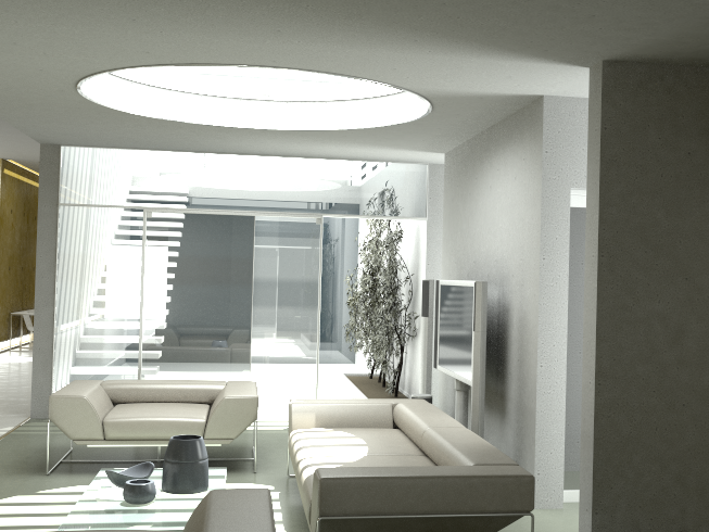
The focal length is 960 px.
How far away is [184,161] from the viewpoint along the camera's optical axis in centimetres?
989

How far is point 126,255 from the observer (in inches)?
387

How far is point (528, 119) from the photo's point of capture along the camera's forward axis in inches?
258

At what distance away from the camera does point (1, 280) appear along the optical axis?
16875mm

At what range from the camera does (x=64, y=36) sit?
17.0ft

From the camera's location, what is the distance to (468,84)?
5.98m

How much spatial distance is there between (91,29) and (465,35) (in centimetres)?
190

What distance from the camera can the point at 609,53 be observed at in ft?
16.5

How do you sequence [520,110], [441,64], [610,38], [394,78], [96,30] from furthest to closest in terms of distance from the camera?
[520,110], [394,78], [441,64], [96,30], [610,38]

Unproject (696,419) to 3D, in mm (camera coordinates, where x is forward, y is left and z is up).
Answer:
(5234, -1898, -854)

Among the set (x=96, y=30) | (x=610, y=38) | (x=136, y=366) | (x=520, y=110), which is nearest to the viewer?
(x=610, y=38)

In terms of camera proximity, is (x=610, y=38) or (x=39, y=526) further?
(x=39, y=526)

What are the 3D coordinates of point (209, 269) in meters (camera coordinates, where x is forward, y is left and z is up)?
(9.87, 1.46, -0.04)

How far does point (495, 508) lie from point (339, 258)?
11882 millimetres

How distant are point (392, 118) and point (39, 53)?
2892mm

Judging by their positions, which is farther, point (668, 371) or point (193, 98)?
point (193, 98)

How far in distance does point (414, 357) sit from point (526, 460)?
4336mm

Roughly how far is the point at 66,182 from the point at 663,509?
678 cm

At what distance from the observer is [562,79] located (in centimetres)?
573

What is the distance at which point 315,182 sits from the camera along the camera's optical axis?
32.9 feet

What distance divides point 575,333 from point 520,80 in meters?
1.76

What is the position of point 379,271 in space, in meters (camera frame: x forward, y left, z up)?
(11.82, -0.31, -0.07)

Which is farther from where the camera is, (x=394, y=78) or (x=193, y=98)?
(x=193, y=98)
